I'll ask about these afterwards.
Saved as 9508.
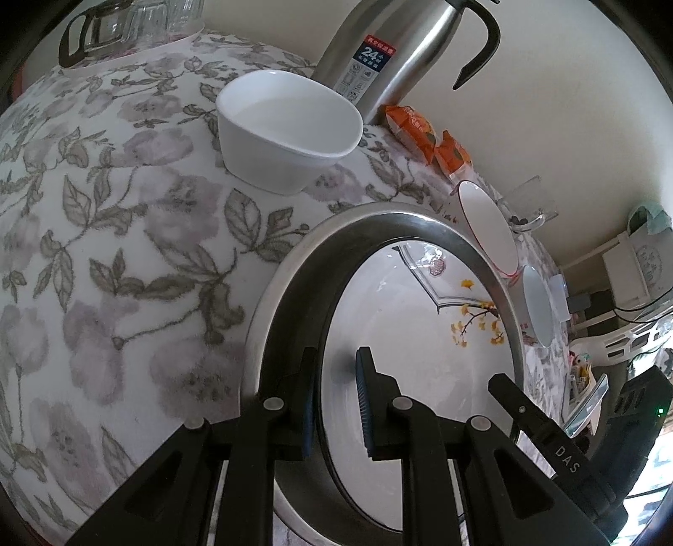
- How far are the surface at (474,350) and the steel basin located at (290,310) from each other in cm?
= 15.7
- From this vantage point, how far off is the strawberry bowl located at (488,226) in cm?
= 26.8
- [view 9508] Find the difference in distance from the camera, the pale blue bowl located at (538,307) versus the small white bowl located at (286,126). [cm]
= 8.0
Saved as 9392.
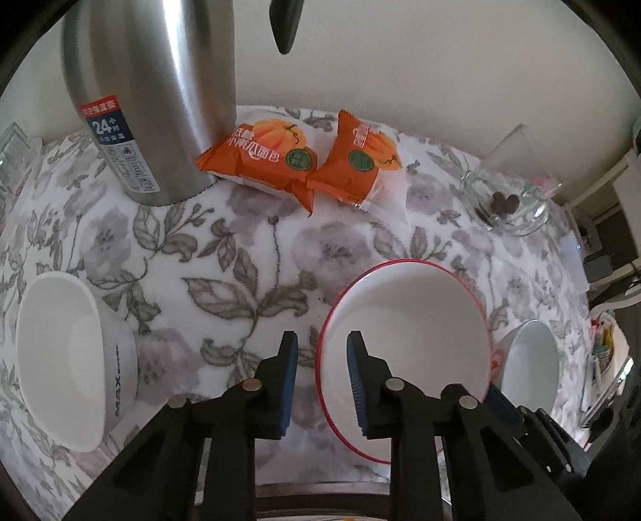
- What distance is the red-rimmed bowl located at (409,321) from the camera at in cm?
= 16.8
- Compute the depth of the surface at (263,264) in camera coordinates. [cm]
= 17.4
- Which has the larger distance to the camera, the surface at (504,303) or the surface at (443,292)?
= surface at (504,303)
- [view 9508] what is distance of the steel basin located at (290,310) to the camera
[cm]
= 10.6
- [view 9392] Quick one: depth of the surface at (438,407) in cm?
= 6.6
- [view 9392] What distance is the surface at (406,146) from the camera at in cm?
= 24.7
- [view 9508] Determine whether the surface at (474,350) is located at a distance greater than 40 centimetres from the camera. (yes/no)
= No.
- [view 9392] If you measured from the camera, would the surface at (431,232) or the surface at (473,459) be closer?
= surface at (473,459)
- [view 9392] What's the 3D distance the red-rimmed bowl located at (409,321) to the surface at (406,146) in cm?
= 20.3
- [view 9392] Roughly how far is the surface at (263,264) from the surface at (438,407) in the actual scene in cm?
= 14.4
